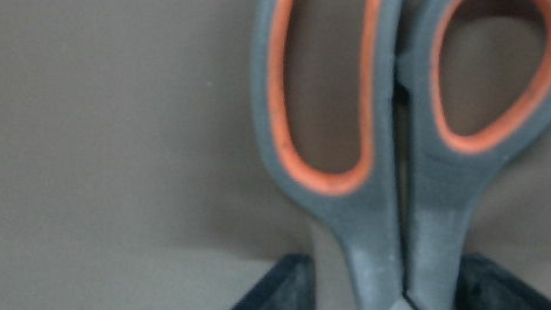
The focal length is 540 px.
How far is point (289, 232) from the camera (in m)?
0.14
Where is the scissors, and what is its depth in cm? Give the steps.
Position in the image: (403, 289)
Opposite edges: (251, 49), (495, 174)
Size in the image = √((495 − 251)² + (174 − 49)²) = 274 px
Actual size ≈ 6.9 cm
Depth = focal length × actual size / size in the image = 540 × 6.9 / 274 = 13.6 cm
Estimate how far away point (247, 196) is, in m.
0.14
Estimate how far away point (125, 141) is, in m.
0.14
